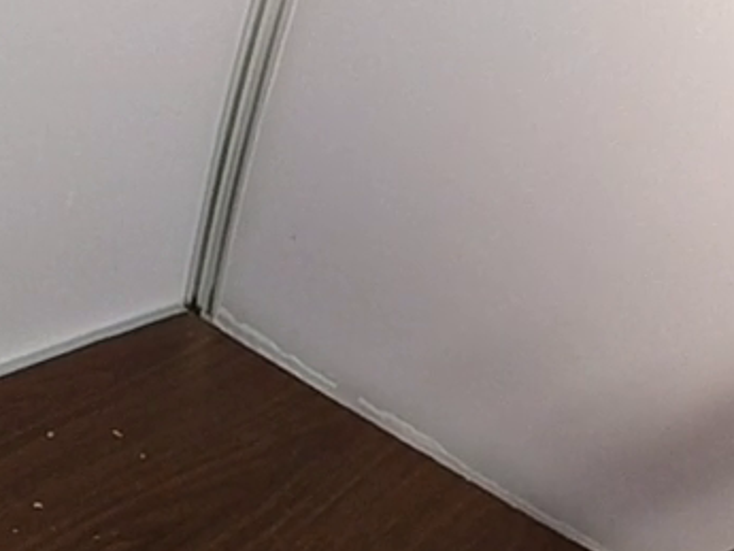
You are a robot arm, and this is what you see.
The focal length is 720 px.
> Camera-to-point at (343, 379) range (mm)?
791
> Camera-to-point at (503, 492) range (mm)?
696
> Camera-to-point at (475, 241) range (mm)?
676
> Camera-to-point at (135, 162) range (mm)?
703
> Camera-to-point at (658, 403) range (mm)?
601
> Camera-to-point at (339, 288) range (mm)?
770
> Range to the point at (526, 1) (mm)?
612
